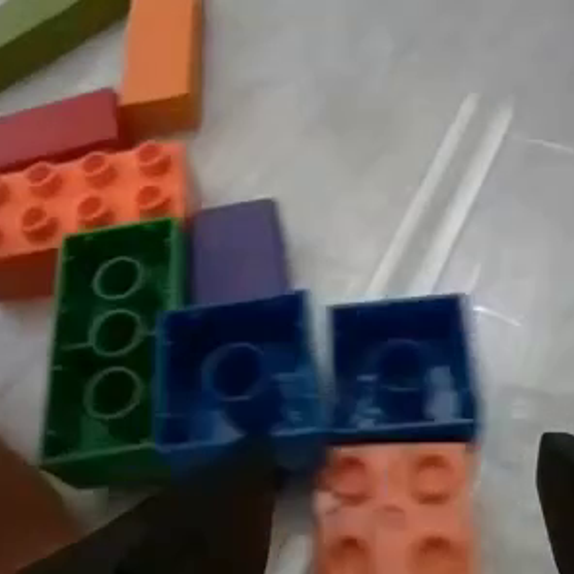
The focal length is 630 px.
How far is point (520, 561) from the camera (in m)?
0.137
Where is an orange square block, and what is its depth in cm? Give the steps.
Location: (392, 505)
Edges: (317, 530), (472, 530)
Apparent size = 472 − 317 = 155 px
True size ≈ 3.0 cm
Distance from the camera = focal length × true size ÷ apparent size = 630 × 3.0 ÷ 155 = 12.2 cm
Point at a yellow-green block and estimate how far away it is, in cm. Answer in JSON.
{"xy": [30, 30], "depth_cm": 22.8}
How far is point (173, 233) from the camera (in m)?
0.161
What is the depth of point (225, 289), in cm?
16.1
